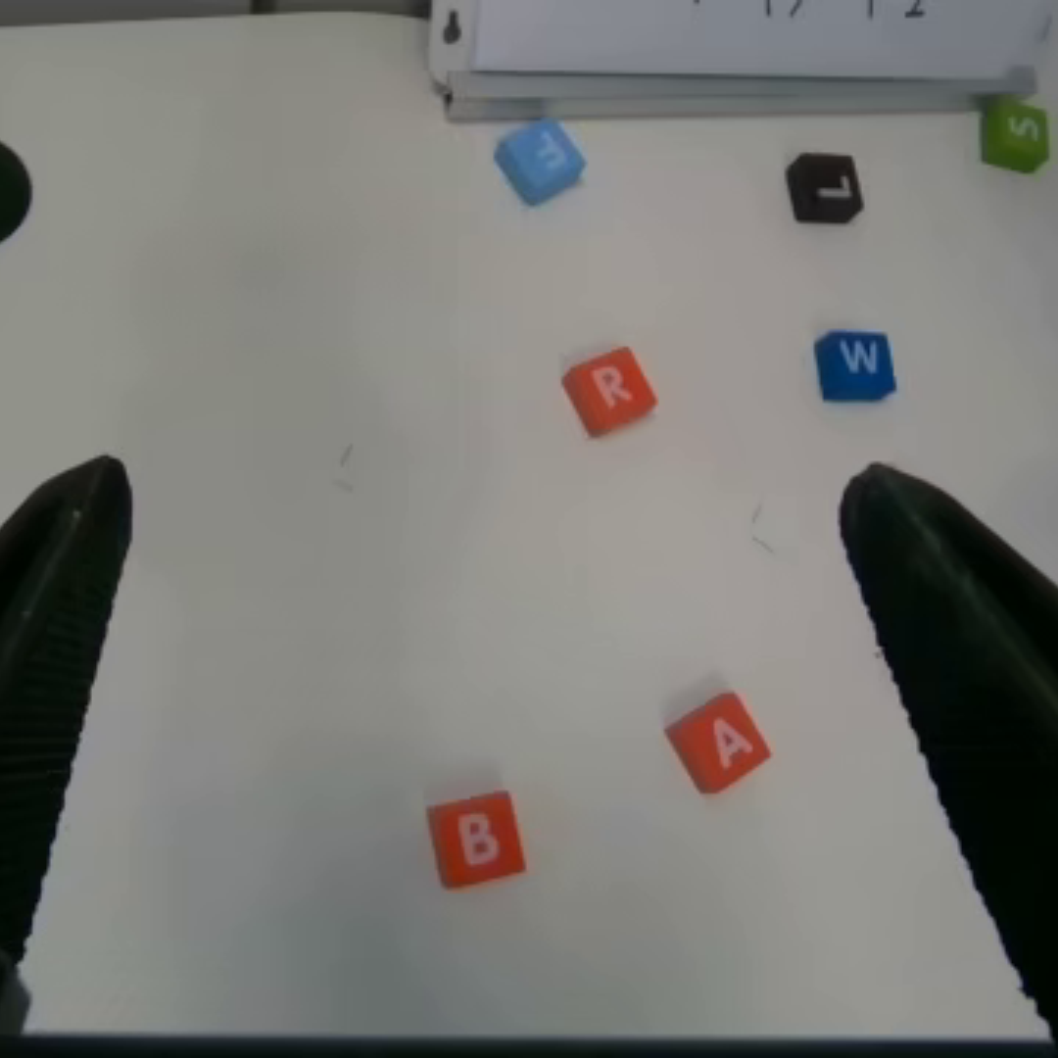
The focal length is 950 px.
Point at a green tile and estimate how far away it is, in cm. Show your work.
Pixel: (1012, 130)
Opposite edges: (1015, 98), (1015, 171)
Span in pixels = 171 − 98 = 73 px
Actual span ≈ 3.8 cm
Distance from the camera = focal length × actual span / span in pixels = 950 × 3.8 / 73 = 49.5 cm
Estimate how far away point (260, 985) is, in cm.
33.3
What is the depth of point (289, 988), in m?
0.335
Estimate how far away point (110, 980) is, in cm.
32.5
